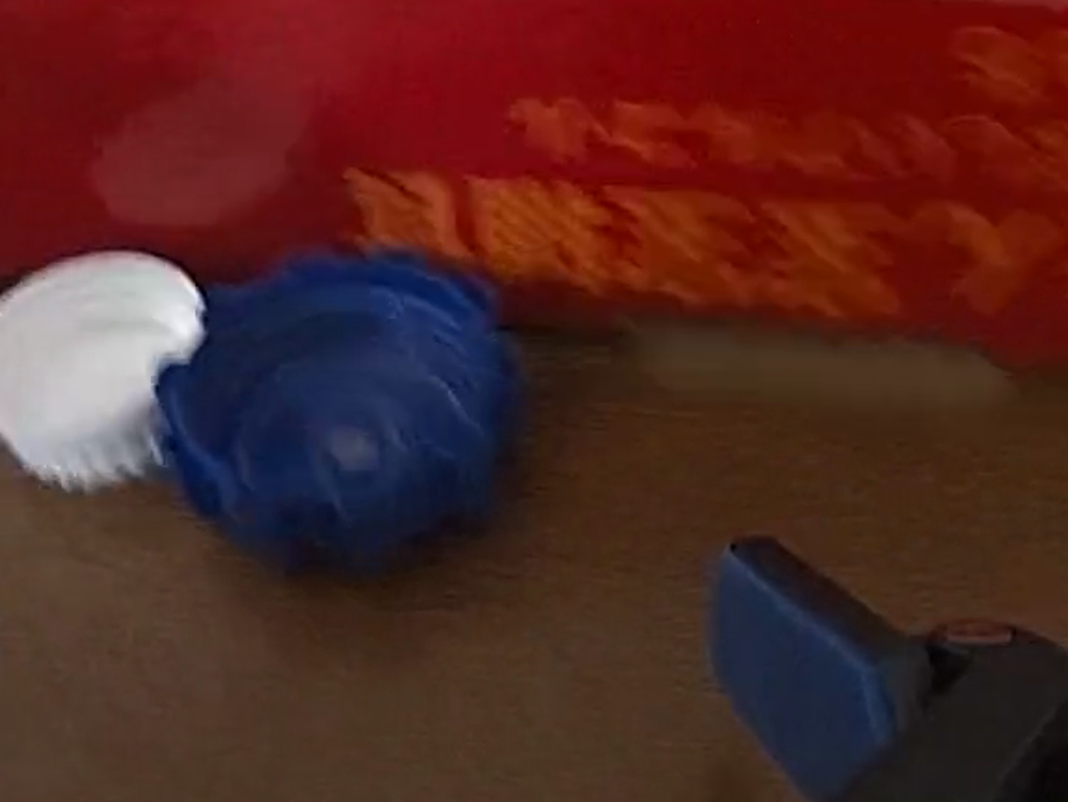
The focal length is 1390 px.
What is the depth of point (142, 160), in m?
0.227
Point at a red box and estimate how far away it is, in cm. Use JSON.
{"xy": [812, 173], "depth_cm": 18.5}
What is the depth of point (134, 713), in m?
0.184
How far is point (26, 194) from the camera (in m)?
0.243
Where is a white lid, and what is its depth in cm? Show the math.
Position in the image: (86, 360)
Edges: (38, 479), (115, 251)
Span in the image = √((115 − 38)² + (479 − 251)²) = 241 px
Real span ≈ 4.1 cm
Depth = focal length × real span / span in the image = 1390 × 4.1 / 241 = 23.6 cm
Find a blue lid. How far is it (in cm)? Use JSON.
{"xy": [347, 434], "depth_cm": 19.2}
